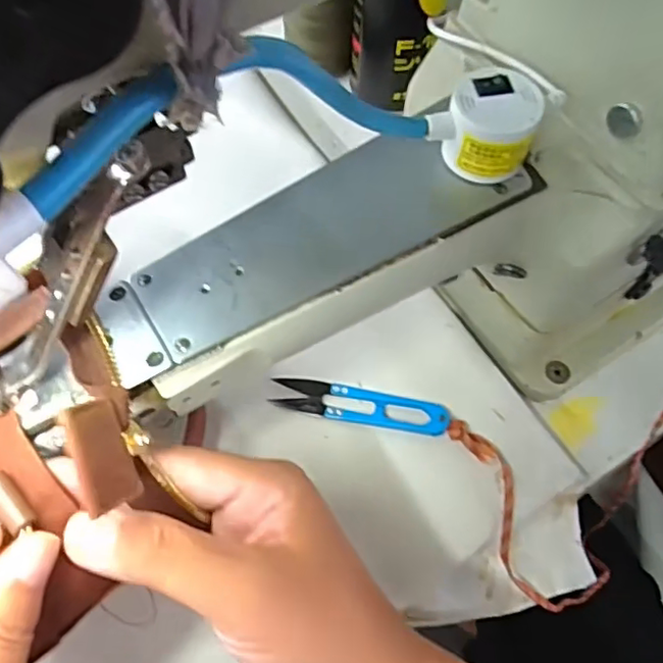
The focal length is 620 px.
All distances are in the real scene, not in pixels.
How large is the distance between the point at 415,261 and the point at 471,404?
0.430 feet

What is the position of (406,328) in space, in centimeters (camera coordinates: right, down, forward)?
(4.6, -0.2, 37.7)

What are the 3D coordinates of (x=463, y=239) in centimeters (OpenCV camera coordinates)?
(5.7, -4.0, 26.5)

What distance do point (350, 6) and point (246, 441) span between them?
31.7 centimetres

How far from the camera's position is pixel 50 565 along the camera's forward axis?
196 mm

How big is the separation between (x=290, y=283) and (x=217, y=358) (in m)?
0.041

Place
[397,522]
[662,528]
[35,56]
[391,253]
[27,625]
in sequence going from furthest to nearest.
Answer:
[662,528]
[397,522]
[391,253]
[27,625]
[35,56]

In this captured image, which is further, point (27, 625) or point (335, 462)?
point (335, 462)

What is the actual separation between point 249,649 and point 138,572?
0.044 metres

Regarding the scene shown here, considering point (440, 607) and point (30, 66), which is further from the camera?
point (440, 607)

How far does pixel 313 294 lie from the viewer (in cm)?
24.3

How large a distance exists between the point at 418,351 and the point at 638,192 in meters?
0.152

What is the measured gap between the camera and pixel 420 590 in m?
0.321

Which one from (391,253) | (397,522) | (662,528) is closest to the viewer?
(391,253)

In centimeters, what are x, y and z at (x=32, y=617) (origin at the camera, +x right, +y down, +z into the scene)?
(-9.2, 8.8, 18.9)

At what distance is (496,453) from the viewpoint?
0.341m

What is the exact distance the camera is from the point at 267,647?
0.201m

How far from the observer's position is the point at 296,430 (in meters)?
0.353

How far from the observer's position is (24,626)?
18.5 centimetres

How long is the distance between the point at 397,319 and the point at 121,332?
190mm

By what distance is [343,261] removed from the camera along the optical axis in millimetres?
247

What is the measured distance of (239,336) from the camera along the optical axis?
0.769 ft

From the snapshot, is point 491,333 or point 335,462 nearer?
point 335,462
